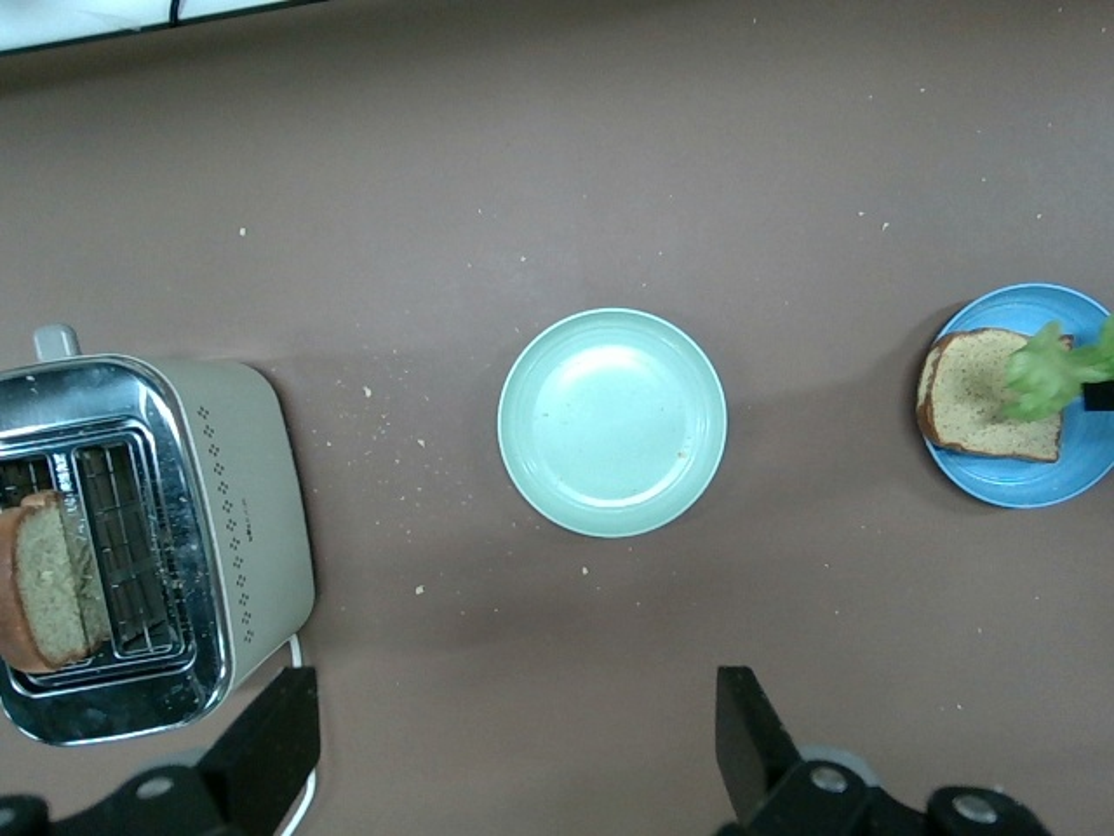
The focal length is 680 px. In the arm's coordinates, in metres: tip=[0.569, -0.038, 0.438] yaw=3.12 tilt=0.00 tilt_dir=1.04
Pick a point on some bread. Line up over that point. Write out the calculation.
Bread: pixel (53, 600)
Going straight down, the gripper lands at: (552, 450)
Offset right in the image ≈ -0.297 m
Offset up in the image ≈ -0.056 m
Image right, in the arm's axes = (cos(yaw), sin(yaw)) = (cos(3.12), sin(3.12)) = (-1.000, 0.022)
Image up, in the arm's axes = (-sin(yaw), cos(yaw)) = (-0.022, -1.000)
Move = offset right * image right + offset up * image up = -0.297 * (-1.000, 0.022) + (-0.056) * (-0.022, -1.000) = (0.298, 0.049) m
Target = tip + move = (0.569, -0.038) + (0.298, 0.049) = (0.867, 0.011) m
Length of the move = sqrt(0.298^2 + 0.049^2) = 0.302 m
Lined up already (within 0.02 m)? 0.302 >= 0.02, so no
